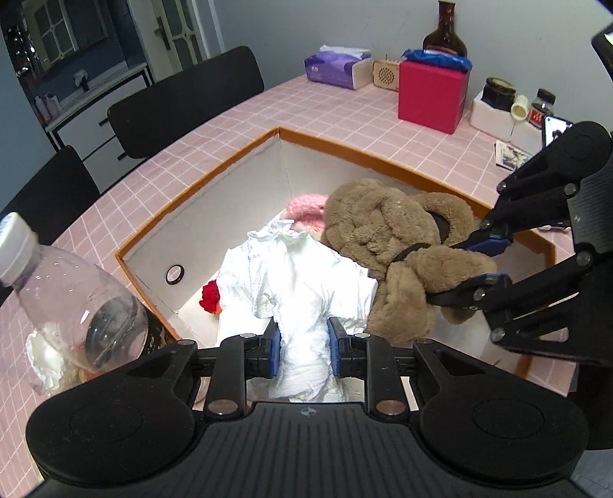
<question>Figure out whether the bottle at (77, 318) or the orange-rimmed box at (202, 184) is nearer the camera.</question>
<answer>The bottle</answer>
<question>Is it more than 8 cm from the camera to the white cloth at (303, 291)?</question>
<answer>Yes</answer>
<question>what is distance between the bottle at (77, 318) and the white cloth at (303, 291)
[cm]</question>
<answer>Around 11.9 cm</answer>
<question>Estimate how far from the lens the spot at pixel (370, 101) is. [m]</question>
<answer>Around 0.539 m</answer>
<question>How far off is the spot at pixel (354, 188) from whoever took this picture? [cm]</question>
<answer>Around 19.9 cm</answer>
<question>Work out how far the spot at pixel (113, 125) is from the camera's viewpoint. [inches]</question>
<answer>Around 19.5 in</answer>
